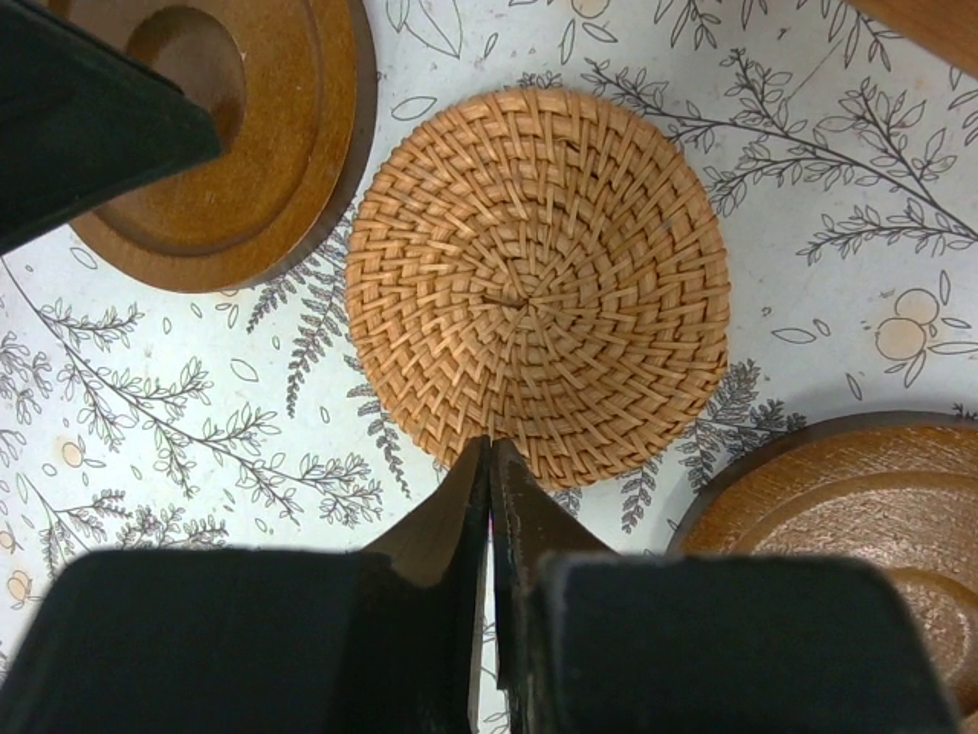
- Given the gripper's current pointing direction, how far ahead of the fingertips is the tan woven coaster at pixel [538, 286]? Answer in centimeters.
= 3
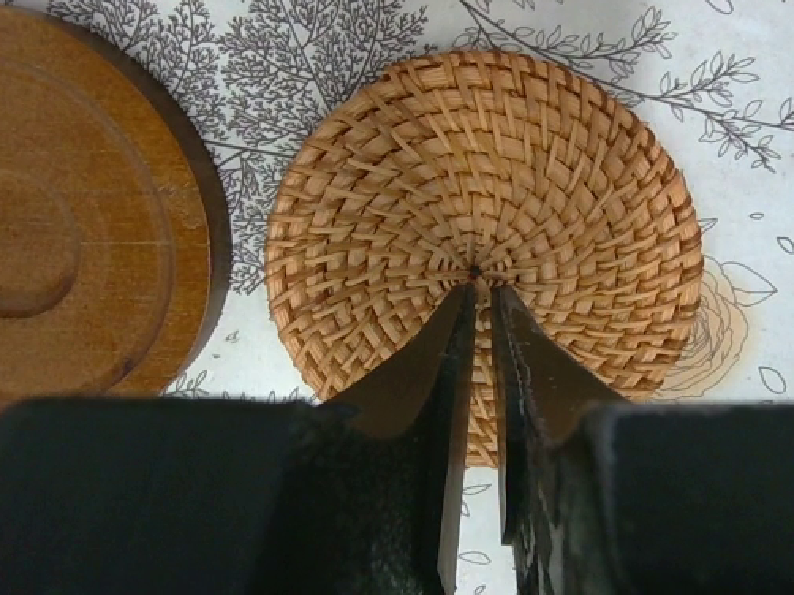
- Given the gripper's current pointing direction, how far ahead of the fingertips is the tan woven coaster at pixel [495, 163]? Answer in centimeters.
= 2
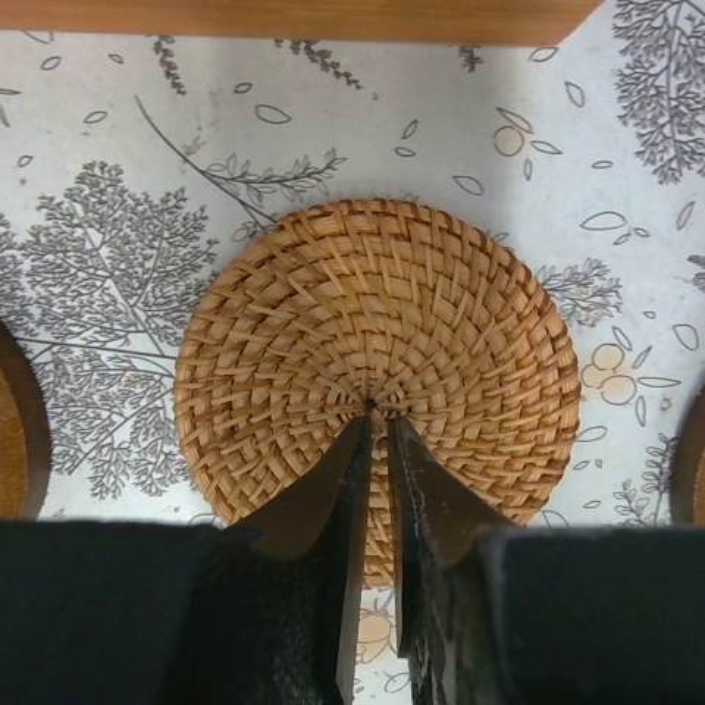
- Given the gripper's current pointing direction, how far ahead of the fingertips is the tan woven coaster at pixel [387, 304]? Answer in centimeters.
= 2
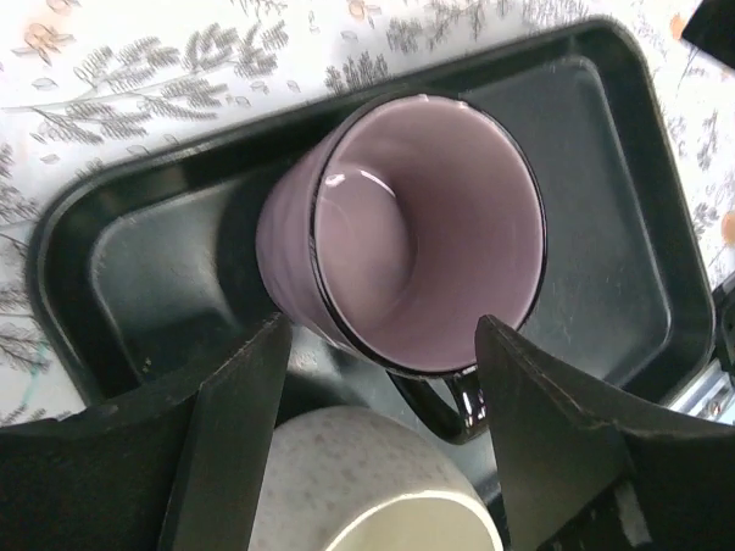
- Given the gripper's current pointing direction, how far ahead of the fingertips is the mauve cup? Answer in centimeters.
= 8
